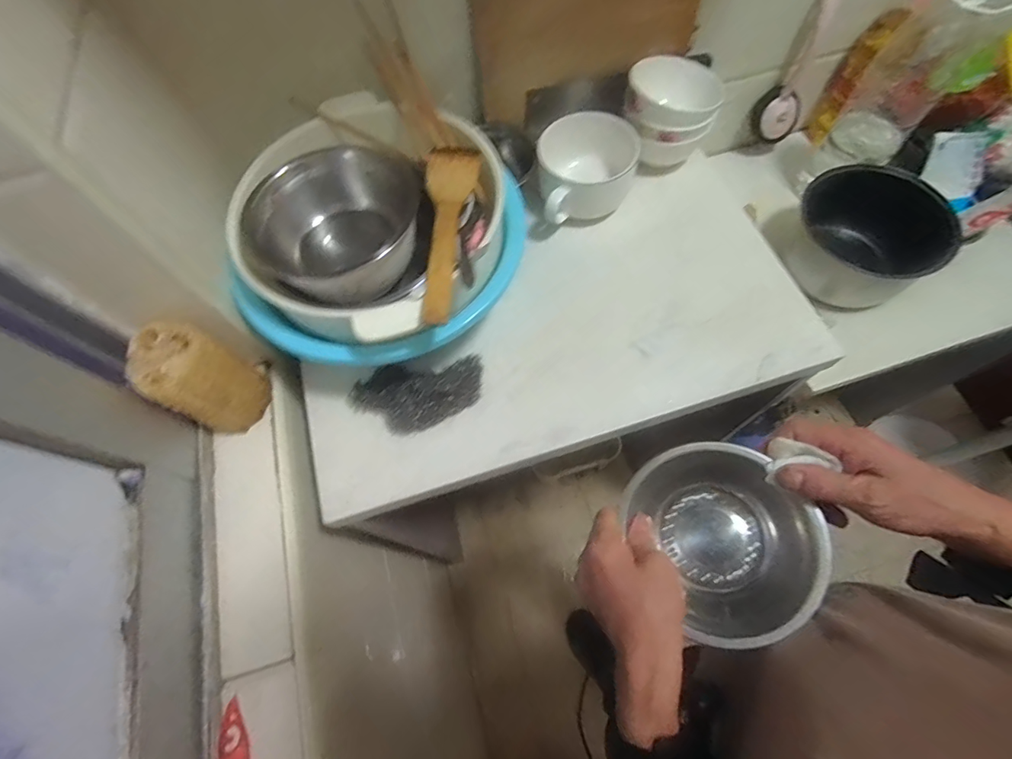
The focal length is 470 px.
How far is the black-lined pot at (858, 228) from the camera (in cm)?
72.5
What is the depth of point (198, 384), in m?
0.456
